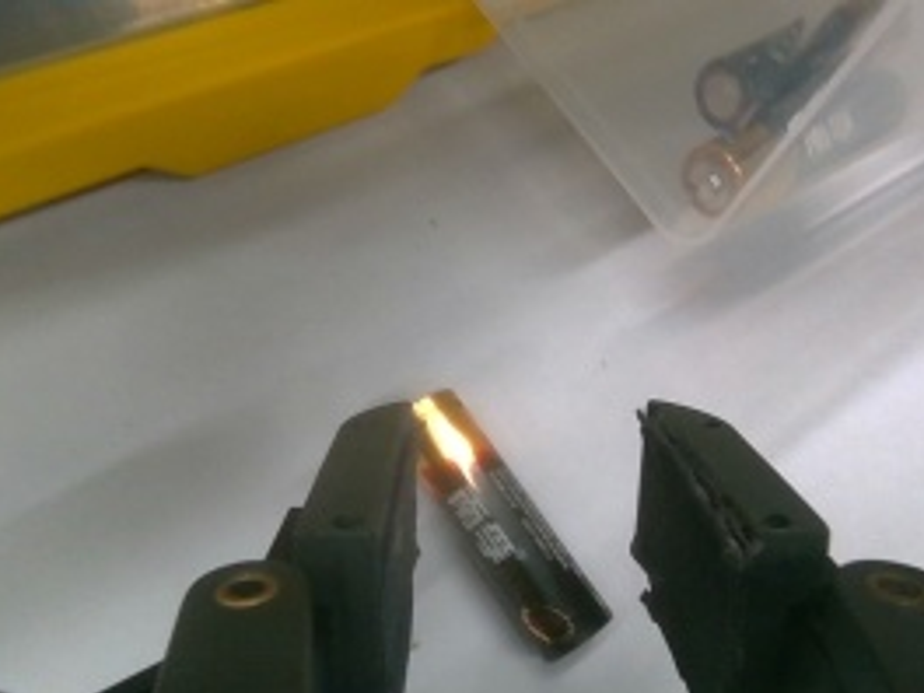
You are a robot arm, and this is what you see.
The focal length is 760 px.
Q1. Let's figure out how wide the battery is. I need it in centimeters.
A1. Around 1.3cm, I'd say.

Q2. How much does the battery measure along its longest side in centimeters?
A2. Around 4.9cm, longest side.

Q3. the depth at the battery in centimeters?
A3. About 12.6cm from the camera.

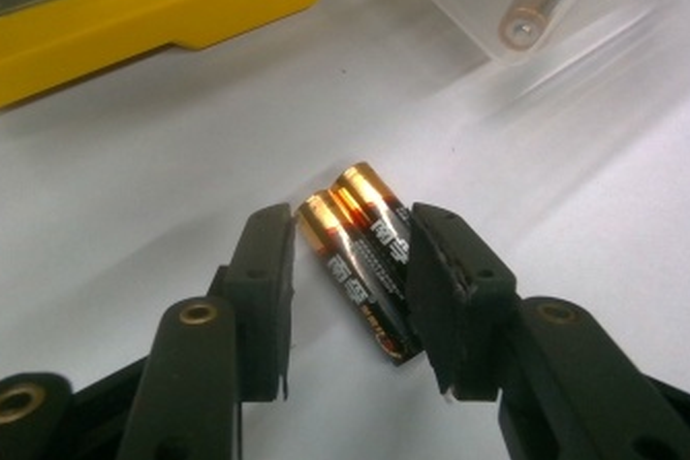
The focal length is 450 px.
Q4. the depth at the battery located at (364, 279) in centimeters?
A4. About 11.6cm from the camera.

